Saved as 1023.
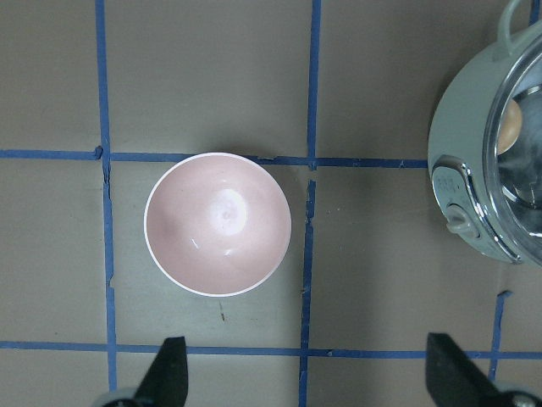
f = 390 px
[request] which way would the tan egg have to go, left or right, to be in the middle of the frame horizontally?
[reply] left
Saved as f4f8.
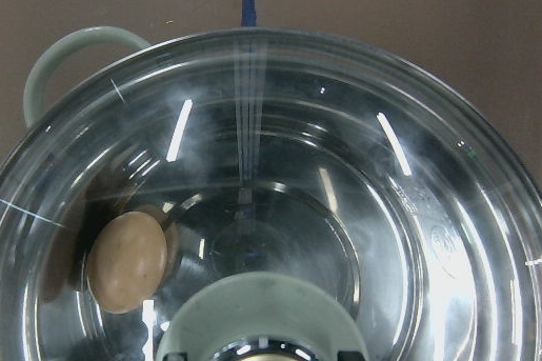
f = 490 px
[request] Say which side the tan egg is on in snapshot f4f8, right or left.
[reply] left
